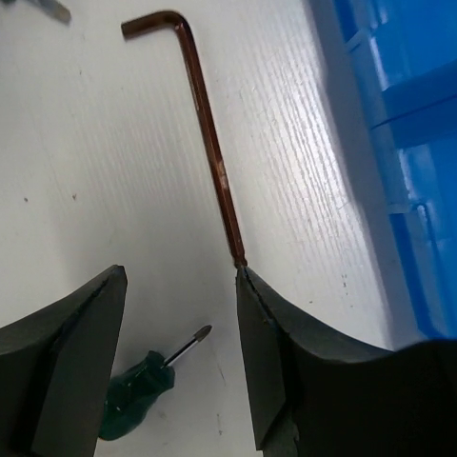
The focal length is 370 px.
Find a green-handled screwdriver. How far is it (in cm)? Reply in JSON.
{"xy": [134, 389], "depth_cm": 22.8}
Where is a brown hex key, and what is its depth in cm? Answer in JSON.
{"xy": [160, 19], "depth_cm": 21.9}
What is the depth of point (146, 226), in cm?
23.8
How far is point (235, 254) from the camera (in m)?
0.231
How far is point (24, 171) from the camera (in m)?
0.245
